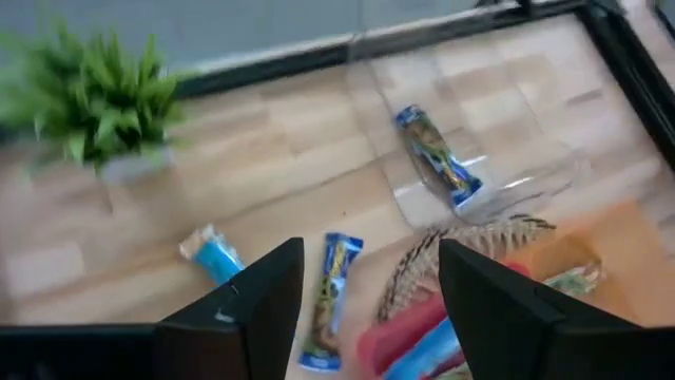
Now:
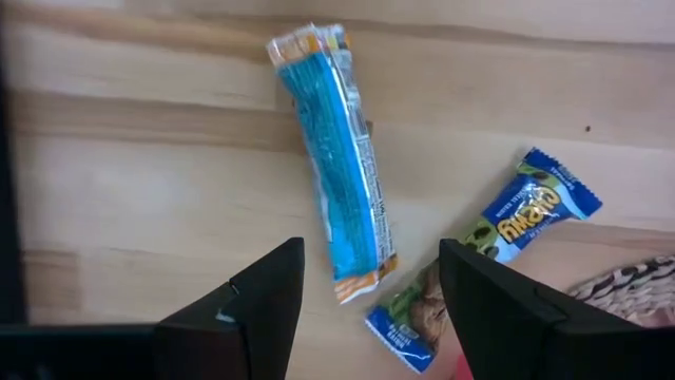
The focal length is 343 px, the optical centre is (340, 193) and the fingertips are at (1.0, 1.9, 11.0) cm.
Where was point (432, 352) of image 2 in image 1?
[339, 357]
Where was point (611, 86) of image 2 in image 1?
[341, 193]
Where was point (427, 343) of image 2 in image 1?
[334, 353]
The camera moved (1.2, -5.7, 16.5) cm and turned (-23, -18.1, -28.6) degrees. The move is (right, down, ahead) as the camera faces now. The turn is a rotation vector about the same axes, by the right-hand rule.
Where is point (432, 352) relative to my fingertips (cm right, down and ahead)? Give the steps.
Match in image 1: (339, 357)
Lens distortion: small
Without the rotation = (339, 357) rotated by (23, 18.1, 28.6) degrees = (401, 221)
Parallax in y = 221 - 352 = -131 px
Pixels from centre = 221 - 193 = 28 px
Depth = (focal length * move down - pixels from centre * move ahead) / parallax = (343 * (-5.7) - 28 * 16.5) / (-131) = (-1955.1 - 462) / (-131) = -2417.1 / (-131) = 18.5 cm
Right of the camera = (x - centre x) * depth / focal length = (432 - 340) * 18.5 / 343 = 5.0 cm
Down from the camera = (y - centre y) * depth / focal length = (352 - 193) * 18.5 / 343 = 8.6 cm
Offset = (right, down, depth) - fingertips = (5.0, 8.6, 18.5) - (1.0, 1.9, 11.0) = (4.0, 6.7, 7.5) cm
Between the fingers? no
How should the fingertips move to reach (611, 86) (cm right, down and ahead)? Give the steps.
Match in image 1: (341, 193)
Lens distortion: small
Without the rotation = (341, 193) rotated by (23, 18.1, 28.6) degrees = (492, 79)
Parallax in x = 492 - 611 = -119 px
Pixels from centre = 492 - 340 = 152 px
Depth = (focal length * move right - pixels from centre * move ahead) / parallax = (343 * 1.2 - 152 * 16.5) / (-119) = (411.6 - 2508) / (-119) = -2096.4 / (-119) = 17.6 cm
Right of the camera ~ 14.1 cm
Down from the camera ~ -5.6 cm
Offset = (right, down, depth) - fingertips = (14.1, -5.6, 17.6) - (1.0, 1.9, 11.0) = (13.1, -7.5, 6.6) cm
Between the fingers? no
